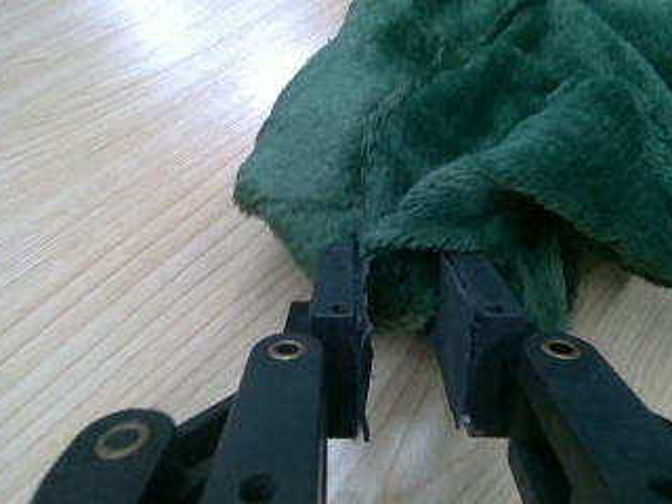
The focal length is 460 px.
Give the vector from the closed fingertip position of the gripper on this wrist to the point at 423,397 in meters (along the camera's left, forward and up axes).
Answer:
(-0.012, 0.020, -0.035)

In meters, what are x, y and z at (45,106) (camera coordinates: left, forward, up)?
(0.148, 0.236, 0.075)

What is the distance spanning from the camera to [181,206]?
0.186 meters

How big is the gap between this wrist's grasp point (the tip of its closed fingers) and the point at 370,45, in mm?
65

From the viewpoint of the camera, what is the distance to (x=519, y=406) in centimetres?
7.1

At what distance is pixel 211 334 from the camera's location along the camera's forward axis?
15.3cm

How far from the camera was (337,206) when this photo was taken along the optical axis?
10.6cm

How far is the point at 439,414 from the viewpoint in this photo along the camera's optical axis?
5.11 inches

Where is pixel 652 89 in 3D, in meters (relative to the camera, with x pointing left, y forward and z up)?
(-0.073, 0.101, 0.037)

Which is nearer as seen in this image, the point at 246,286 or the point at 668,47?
the point at 668,47

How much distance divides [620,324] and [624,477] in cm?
10.8

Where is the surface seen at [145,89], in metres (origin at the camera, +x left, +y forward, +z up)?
(0.096, 0.234, 0.083)

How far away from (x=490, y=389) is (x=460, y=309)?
0.014 metres

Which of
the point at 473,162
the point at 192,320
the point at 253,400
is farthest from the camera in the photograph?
the point at 192,320

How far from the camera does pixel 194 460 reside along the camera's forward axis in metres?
0.065

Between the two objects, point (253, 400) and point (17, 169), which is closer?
point (253, 400)

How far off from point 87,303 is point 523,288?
146 millimetres

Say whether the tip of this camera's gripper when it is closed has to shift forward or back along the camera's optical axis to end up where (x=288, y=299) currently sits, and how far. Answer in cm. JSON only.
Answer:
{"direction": "forward", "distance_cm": 4.4}

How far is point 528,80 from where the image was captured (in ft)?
0.342

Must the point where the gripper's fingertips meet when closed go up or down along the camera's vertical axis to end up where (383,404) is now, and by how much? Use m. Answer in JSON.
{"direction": "down", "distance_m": 0.037}

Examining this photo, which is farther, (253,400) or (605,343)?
(605,343)

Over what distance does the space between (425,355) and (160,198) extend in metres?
0.124

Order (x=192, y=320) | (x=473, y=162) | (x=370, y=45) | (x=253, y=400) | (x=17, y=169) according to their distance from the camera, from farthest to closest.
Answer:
(x=17, y=169), (x=192, y=320), (x=370, y=45), (x=473, y=162), (x=253, y=400)

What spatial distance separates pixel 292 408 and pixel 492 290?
0.133 ft

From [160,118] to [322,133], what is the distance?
0.444 ft

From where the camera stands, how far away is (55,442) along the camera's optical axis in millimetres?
139

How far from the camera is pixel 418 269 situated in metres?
0.097
